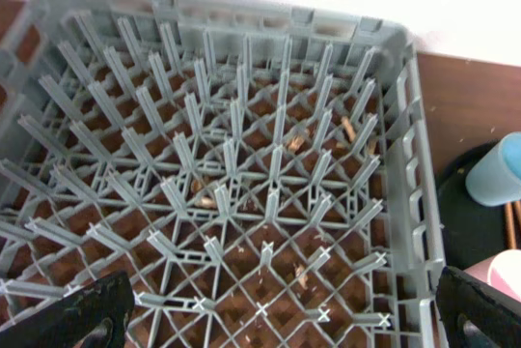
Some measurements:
How far are the fingers' ends from the round black tray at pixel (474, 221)? Answer: Measured at the fingertips, my distance to the round black tray is 40.8 centimetres.
Robot self-check: advance 10 centimetres in gripper direction; still short of the small light blue cup? Answer yes or no. Answer: yes
sideways offset the small light blue cup vs gripper Answer: The arm's lateral step to align the jaws with the small light blue cup is 25.3 centimetres right.
